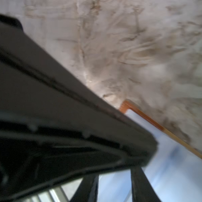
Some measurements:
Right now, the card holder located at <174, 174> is 7.7cm from the gripper tips.
